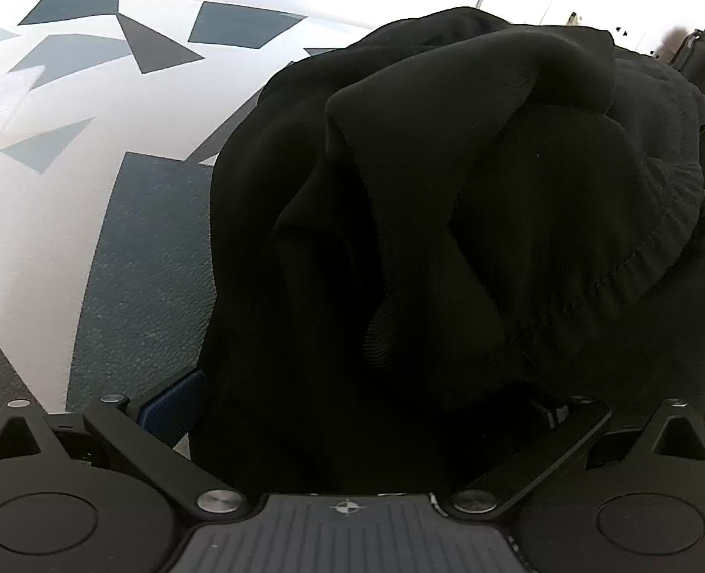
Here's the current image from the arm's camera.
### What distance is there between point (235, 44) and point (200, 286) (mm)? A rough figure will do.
Straight line: 251 millimeters.

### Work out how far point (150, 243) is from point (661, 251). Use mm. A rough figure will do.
Around 205 millimeters.

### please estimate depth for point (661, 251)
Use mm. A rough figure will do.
107 millimeters.

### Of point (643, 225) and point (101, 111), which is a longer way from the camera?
It would be point (101, 111).

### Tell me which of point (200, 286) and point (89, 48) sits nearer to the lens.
Point (200, 286) is nearer.

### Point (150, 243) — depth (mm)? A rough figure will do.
Looks like 189 millimeters.

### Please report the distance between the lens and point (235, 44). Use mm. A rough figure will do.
The depth is 323 millimeters.

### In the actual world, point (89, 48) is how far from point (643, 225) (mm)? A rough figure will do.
Estimated: 383 millimeters.

